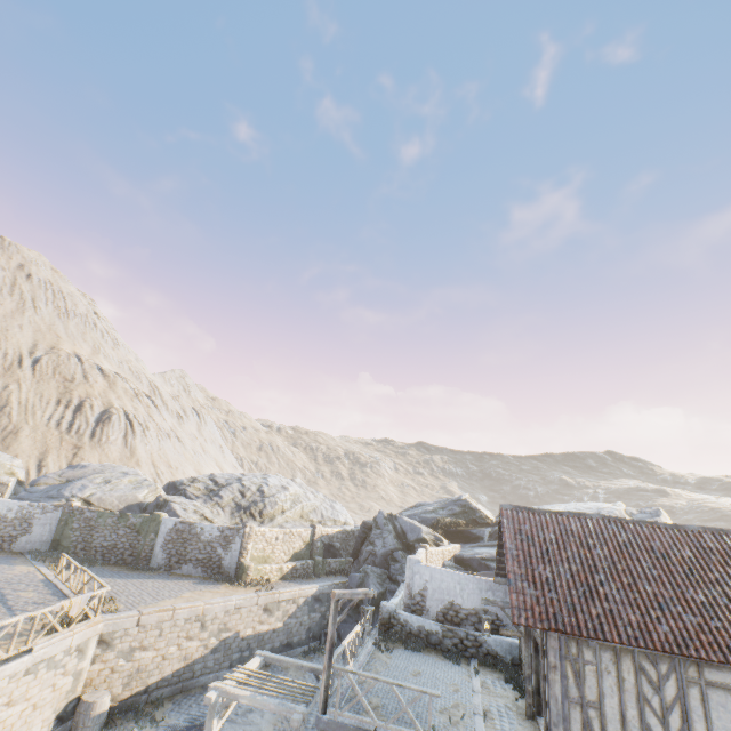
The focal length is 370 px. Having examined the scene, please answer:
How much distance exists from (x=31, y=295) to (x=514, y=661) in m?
91.6

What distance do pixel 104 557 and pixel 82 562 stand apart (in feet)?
3.59

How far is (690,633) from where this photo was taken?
9.45 m

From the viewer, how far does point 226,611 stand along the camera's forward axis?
1831cm

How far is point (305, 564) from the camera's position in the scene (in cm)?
2550

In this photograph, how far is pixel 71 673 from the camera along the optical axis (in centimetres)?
1318

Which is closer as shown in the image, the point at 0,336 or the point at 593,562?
the point at 593,562

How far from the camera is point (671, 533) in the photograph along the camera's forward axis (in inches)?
477

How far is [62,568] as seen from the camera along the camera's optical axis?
18484mm

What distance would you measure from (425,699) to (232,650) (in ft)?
37.9

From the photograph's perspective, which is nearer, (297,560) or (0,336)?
(297,560)

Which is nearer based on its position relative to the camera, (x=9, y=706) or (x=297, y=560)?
(x=9, y=706)

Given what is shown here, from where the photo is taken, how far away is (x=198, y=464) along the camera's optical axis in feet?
216

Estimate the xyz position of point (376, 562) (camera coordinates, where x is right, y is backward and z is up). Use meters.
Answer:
(0.75, -25.20, -13.59)

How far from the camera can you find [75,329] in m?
73.6

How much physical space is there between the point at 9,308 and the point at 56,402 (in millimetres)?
24740

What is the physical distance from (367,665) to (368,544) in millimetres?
13985

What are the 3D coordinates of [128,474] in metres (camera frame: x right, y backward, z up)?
(-20.36, -31.41, -9.37)

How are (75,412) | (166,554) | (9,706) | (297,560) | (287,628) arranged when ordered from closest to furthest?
(9,706), (287,628), (166,554), (297,560), (75,412)

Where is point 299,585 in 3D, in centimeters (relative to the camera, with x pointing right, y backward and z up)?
(-413, -2298, -1383)

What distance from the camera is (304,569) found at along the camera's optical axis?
25375mm

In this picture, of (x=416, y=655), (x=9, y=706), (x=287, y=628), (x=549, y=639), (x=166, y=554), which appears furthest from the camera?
(x=166, y=554)

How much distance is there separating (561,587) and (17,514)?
3154 cm
